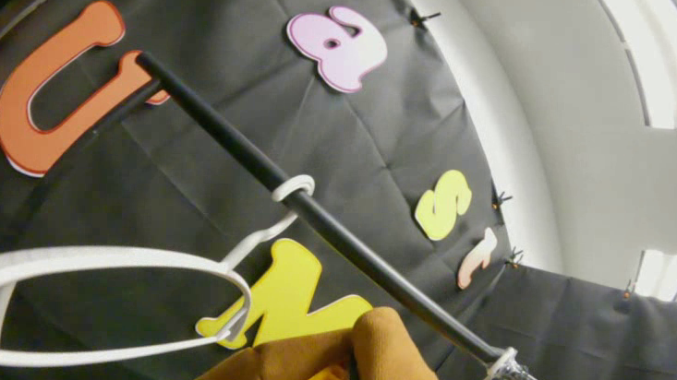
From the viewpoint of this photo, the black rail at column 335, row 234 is 17.6 centimeters away.
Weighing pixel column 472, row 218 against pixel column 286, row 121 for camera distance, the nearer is pixel column 286, row 121.
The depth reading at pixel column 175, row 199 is 38.7 centimeters.
